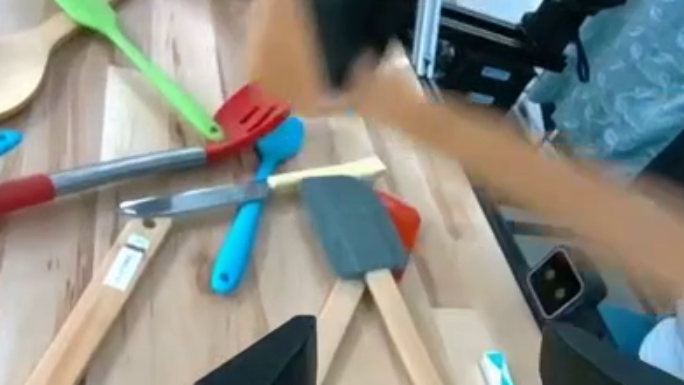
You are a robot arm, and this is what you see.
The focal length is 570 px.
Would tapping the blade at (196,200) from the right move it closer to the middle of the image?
no
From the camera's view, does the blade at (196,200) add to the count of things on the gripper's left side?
yes
